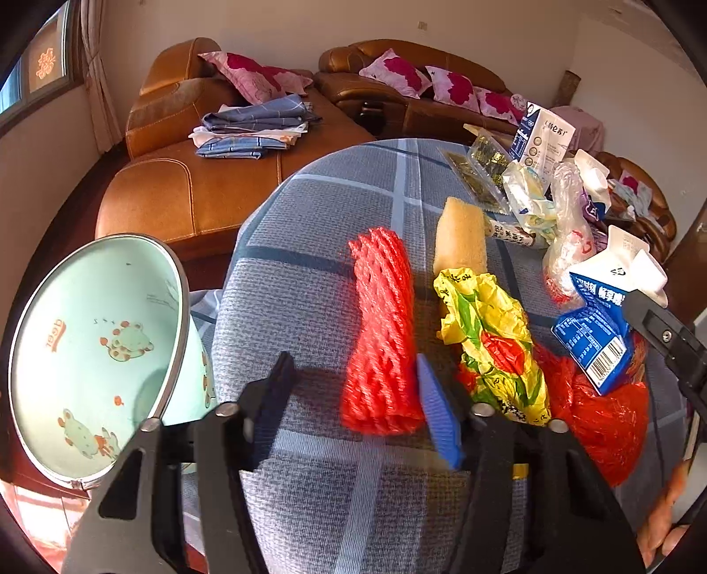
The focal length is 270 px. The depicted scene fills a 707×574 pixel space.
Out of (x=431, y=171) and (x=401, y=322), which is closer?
(x=401, y=322)

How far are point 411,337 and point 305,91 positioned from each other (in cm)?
192.0

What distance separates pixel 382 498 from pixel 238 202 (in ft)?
2.362

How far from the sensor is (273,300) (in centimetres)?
14.8

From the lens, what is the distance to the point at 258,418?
7.3cm

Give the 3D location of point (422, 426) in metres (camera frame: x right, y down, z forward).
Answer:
(0.033, 0.065, 0.117)

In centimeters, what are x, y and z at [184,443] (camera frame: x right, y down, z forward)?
(-5.1, 4.6, 6.0)

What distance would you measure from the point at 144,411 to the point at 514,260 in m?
0.502

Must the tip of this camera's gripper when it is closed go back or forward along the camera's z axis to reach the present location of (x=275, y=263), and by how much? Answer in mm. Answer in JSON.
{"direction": "forward", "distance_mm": 33}

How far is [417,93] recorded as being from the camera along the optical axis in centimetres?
161.9

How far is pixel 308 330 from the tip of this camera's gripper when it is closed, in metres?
0.029

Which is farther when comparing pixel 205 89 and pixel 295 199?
pixel 205 89

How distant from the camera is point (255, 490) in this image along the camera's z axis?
0.089 meters

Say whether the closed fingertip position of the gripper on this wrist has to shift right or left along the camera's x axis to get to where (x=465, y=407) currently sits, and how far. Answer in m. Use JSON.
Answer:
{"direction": "right", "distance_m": 0.036}

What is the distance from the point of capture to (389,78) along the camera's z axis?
152.2 centimetres

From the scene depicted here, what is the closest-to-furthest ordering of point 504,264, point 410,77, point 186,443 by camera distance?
point 186,443 → point 504,264 → point 410,77

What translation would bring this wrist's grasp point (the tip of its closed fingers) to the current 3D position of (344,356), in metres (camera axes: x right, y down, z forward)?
(-0.004, -0.001, 0.004)

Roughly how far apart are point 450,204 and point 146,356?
40.6cm

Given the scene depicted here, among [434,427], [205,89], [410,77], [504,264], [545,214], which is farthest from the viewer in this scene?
[410,77]

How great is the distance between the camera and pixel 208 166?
0.658m

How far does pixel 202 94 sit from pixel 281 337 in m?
1.161

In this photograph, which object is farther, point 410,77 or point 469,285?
point 410,77

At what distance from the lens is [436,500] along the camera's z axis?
9.2cm

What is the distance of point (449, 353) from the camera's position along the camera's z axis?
0.480 ft

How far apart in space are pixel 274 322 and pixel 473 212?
0.493 ft

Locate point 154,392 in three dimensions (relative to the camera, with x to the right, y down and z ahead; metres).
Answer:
(-0.301, 0.154, 0.309)

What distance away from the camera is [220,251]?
70.7 centimetres
